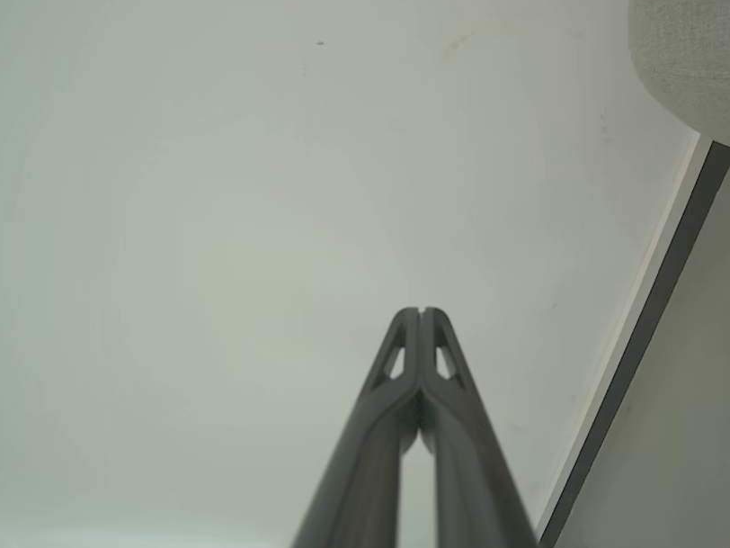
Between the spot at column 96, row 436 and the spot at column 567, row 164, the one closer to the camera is the spot at column 567, row 164.
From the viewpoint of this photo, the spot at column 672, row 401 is 25.4 in away.
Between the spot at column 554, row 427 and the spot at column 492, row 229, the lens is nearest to the spot at column 492, row 229.
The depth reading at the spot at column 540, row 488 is 35.6 in.
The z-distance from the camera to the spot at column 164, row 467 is 35.5 in.
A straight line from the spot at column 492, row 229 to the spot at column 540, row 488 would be 24.8 in long.
